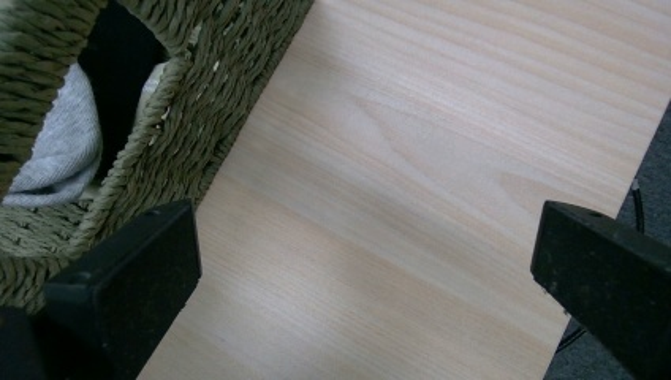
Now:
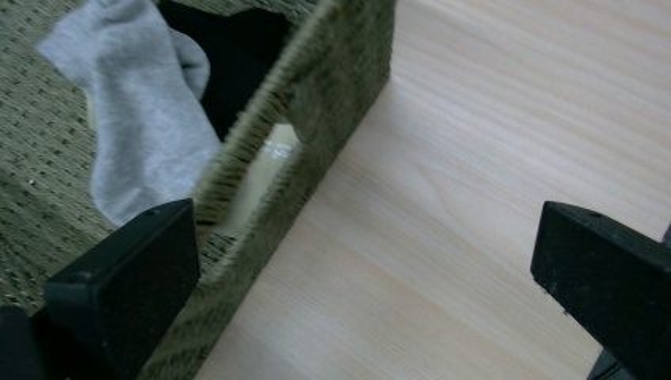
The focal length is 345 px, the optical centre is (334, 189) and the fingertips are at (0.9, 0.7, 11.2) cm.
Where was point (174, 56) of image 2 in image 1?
out of view
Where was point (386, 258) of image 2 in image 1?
[325, 212]
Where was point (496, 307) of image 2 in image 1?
[457, 257]
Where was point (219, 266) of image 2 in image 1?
[78, 231]
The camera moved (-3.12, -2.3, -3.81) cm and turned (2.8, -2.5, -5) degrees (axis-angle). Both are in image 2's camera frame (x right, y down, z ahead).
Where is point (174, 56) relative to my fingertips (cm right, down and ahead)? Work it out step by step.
Match in image 1: out of view, so can't triangulate
Depth ≈ 22.0 cm
Right of the camera ≈ -10.3 cm
Down from the camera ≈ -8.6 cm
Offset = (right, down, depth) - fingertips = (-10.3, -8.6, 22.0) - (0.9, 0.7, 11.2) = (-11.2, -9.3, 10.8) cm
If I closed now, would that point be between the fingertips? no
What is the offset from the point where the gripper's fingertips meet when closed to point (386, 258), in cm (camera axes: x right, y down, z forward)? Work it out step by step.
Match in image 1: (325, 212)
Lens distortion: small
Without the rotation = (325, 212) rotated by (-2.8, 2.5, 5) degrees = (337, 229)
Parallax in x = 337 - 386 = -49 px
Pixels from centre = 337 - 334 = 3 px
Depth = (focal length · move right - pixels from centre · move ahead) / parallax = (345 · (-3.12) - 3 · (-3.81)) / (-49) = (-1076.4 - (-11.43)) / (-49) = -1064.97 / (-49) = 21.7 cm
Right of the camera = (x - centre x) · depth / focal length = (386 - 334) · 21.7 / 345 = 3.3 cm
Down from the camera = (y - centre y) · depth / focal length = (258 - 189) · 21.7 / 345 = 4.3 cm
Offset = (right, down, depth) - fingertips = (3.3, 4.3, 21.7) - (0.9, 0.7, 11.2) = (2.4, 3.6, 10.5) cm
If I closed now, would that point be between the fingertips? no
